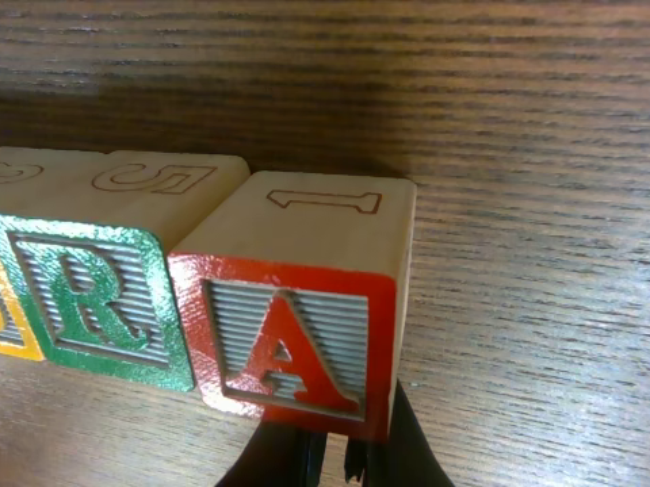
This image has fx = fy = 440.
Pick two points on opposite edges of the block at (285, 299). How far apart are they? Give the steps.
Physical size: about 4.1 cm
Endpoints: (275, 419), (296, 174)
Apparent size = sqrt((296 - 275)^2 + (419 - 174)^2) = 246 px
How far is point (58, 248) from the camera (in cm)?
6.5
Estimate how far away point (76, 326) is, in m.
0.073
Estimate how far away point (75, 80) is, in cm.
8.5
